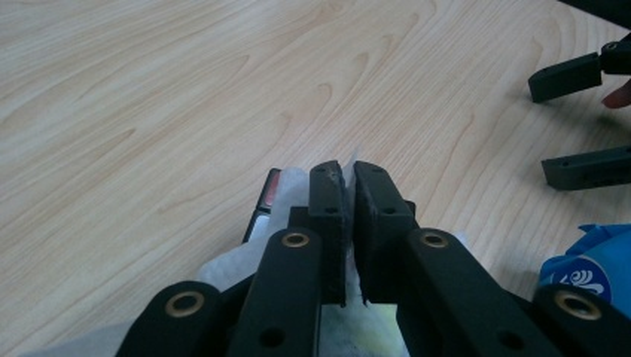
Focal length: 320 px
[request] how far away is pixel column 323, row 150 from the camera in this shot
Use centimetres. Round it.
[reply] Looks like 20 cm.
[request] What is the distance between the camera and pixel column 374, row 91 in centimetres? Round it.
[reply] That's 23 cm.
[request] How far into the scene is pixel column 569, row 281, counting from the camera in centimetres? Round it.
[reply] Its depth is about 13 cm.
